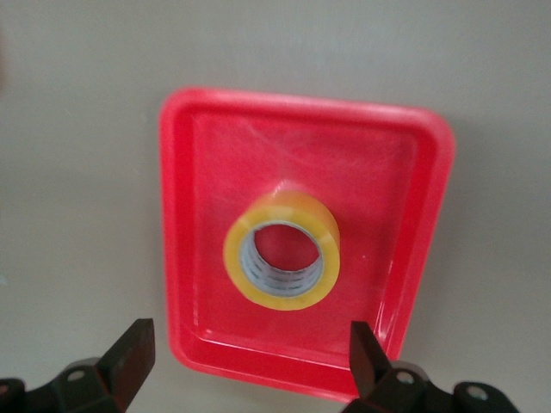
The tray at x=421, y=249 and point x=83, y=212: distance? (in mm) A rough figure will do. Just the number. -> 382
Which sits in front relative to the camera, point x=83, y=212 or the tray at x=421, y=249? -> tray at x=421, y=249
depth from camera for point x=188, y=309
(in mm) A rough figure will do. Just the number. -> 404
Which is further into the scene, point x=432, y=335 or point x=312, y=285? -> point x=432, y=335
What's the range from the camera to point x=151, y=167? (in mm) A rough figure will do. Just the number. -> 365
What is the distance between the camera and point x=432, y=205? (in mm) A rough figure will do. Just the number. -> 296
For this image, determine the depth of point x=436, y=151. (in mm) A rough figure will do. Just the number. -> 281
